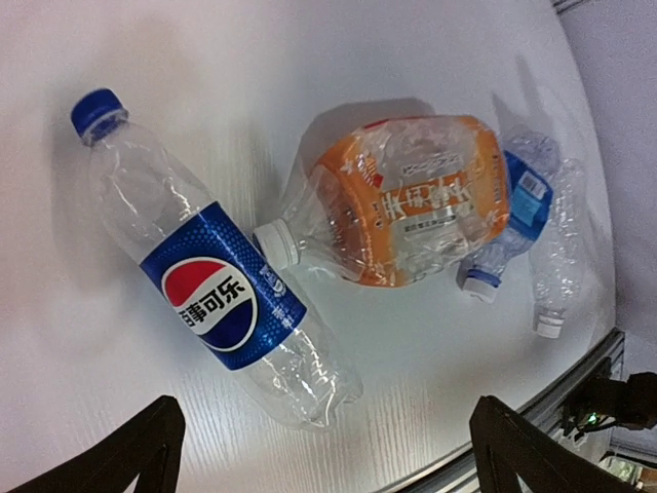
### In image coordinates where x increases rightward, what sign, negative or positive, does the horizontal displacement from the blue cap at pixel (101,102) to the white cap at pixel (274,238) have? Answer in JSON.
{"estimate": "positive"}

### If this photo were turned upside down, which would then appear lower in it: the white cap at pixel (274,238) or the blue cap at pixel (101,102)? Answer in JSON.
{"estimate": "the blue cap"}

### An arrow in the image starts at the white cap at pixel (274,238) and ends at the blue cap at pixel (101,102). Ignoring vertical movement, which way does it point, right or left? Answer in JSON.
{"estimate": "left"}

